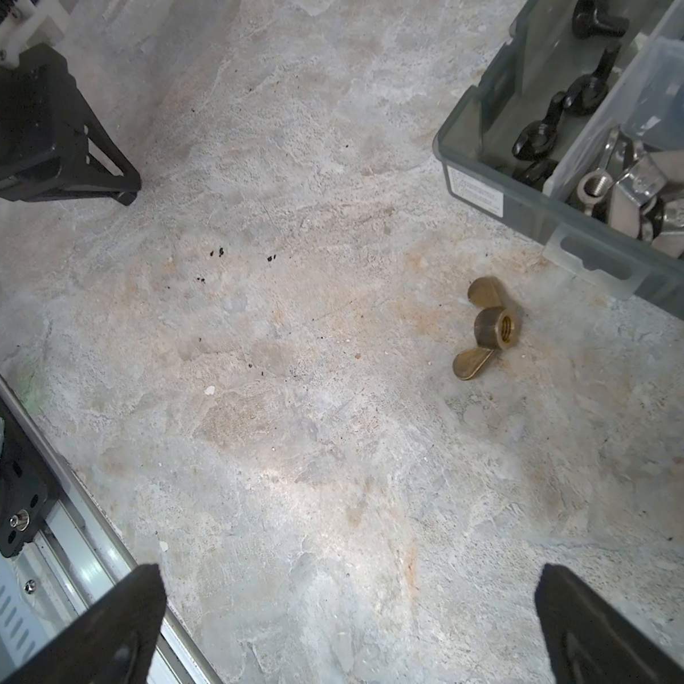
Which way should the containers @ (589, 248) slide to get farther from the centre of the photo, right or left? right
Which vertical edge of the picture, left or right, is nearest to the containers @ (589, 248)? right
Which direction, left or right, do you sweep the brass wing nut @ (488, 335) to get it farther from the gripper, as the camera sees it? right
